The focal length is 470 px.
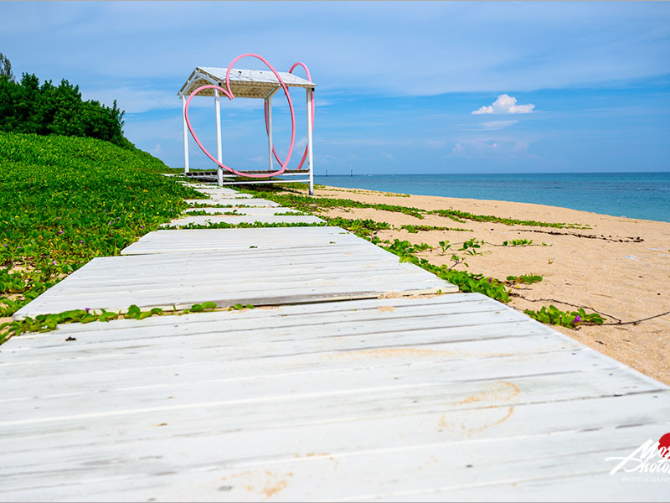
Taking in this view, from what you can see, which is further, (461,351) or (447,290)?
(447,290)

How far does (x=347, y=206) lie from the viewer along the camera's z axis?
11.2m

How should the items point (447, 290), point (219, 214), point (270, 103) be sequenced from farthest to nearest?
point (270, 103) → point (219, 214) → point (447, 290)

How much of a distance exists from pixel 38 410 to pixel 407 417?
1187 mm

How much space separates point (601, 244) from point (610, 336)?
487 cm

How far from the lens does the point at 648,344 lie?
2.80m

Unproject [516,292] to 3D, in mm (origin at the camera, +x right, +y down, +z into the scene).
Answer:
(1450, 325, 3794)

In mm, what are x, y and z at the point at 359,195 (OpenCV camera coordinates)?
(882, -1981, 16889)

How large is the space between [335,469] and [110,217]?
622cm

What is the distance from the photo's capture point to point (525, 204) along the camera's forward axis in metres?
18.0

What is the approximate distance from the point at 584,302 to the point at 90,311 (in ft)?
11.0

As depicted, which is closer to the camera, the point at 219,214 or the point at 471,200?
the point at 219,214

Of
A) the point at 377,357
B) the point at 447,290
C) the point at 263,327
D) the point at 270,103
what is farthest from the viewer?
the point at 270,103

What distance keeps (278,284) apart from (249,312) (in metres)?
0.52

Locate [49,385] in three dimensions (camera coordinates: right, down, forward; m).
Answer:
(-1.03, 0.48, 1.72)

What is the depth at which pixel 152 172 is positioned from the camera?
58.2 ft

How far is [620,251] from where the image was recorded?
6.43m

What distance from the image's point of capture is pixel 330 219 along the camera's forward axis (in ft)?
26.3

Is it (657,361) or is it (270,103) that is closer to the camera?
(657,361)

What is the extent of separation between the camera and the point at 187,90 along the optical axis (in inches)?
638

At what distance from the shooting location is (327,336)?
2188mm

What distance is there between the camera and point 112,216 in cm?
665

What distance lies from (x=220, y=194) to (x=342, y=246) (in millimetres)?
7868
